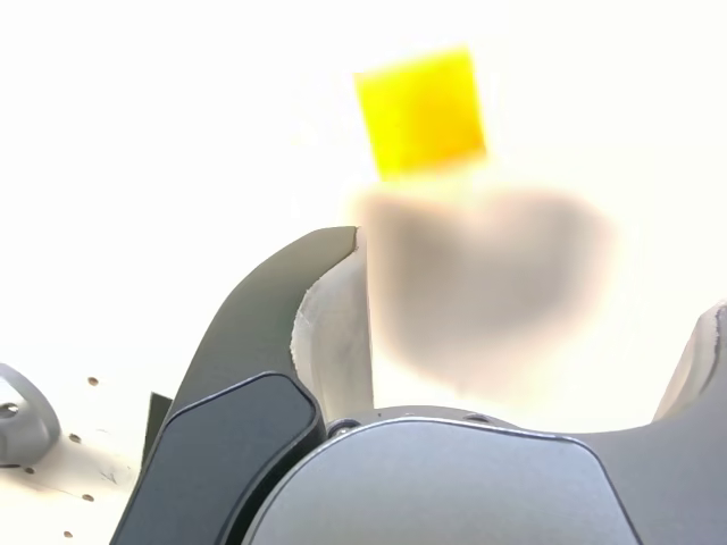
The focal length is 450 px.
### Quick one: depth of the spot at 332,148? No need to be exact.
around 206 millimetres

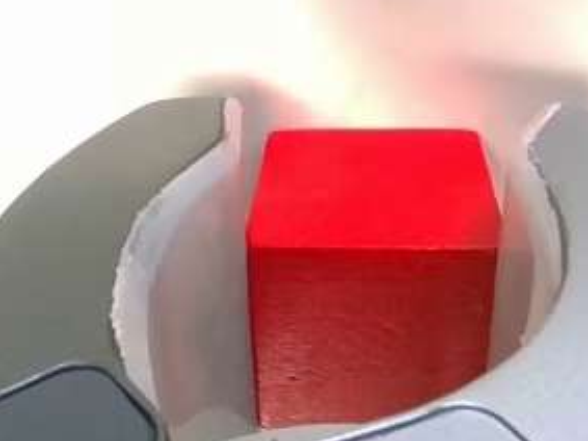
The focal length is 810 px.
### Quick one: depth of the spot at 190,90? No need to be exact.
around 156 millimetres

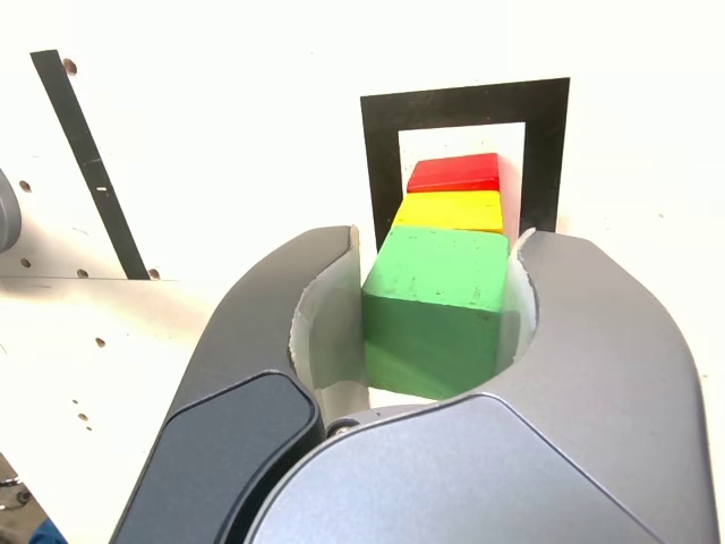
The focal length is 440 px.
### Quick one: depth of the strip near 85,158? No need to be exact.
around 279 millimetres

